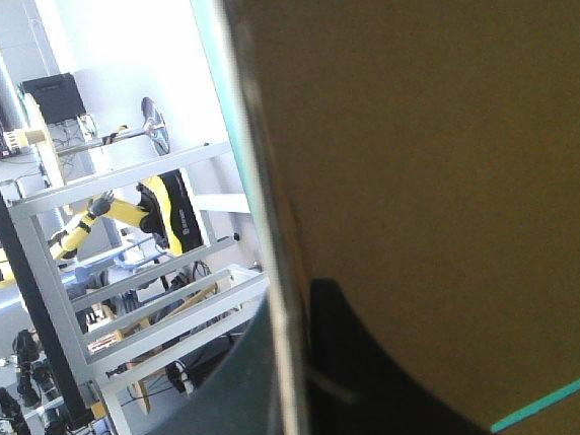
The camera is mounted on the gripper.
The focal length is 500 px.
3D distance between the point at column 365, row 421 and the point at column 136, row 97 = 353 cm
farther one between the point at column 244, row 319 and the point at column 365, row 421 = The point at column 244, row 319
the point at column 3, row 104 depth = 397 cm
the point at column 322, row 328 observed depth = 9 cm
lens-to-point at column 285, row 315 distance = 10 cm
measured depth of the point at column 105, row 245 = 381 cm
